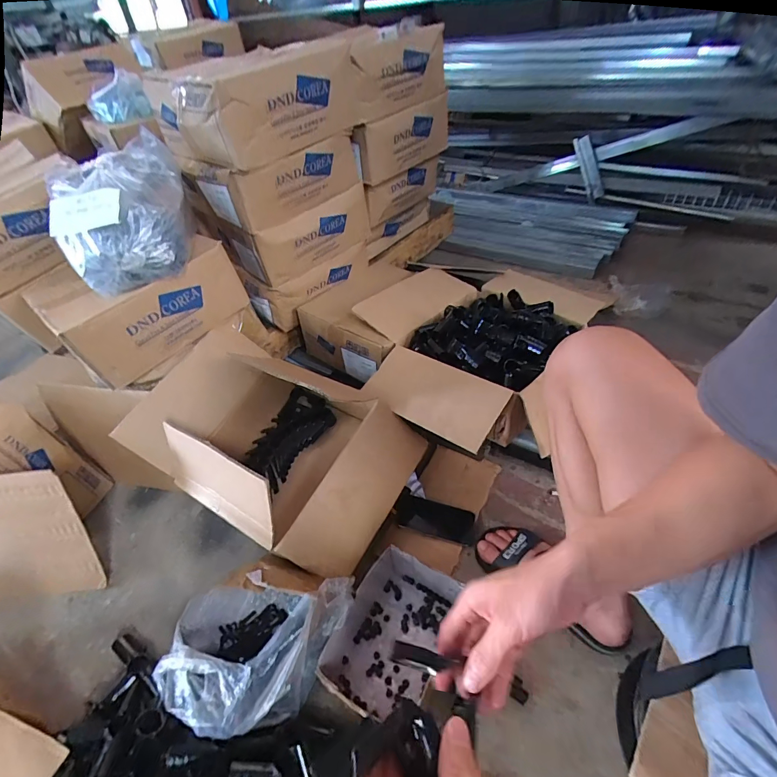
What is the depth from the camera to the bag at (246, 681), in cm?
58.0
